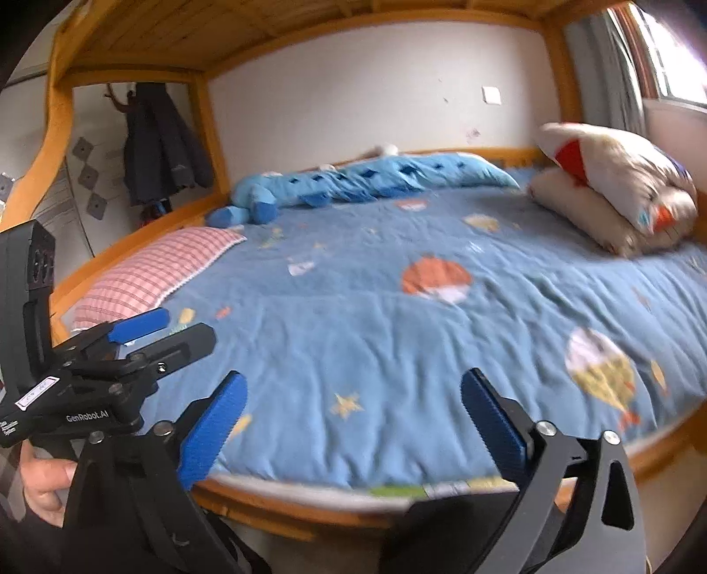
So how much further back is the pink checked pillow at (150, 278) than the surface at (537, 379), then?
Approx. 34.8 centimetres.
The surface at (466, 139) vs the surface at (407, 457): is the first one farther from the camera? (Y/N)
Y.
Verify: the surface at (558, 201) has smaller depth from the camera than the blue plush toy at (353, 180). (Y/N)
Y.
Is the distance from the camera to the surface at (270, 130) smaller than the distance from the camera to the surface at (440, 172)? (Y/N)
N.
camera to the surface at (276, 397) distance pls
Approx. 32.3 centimetres.
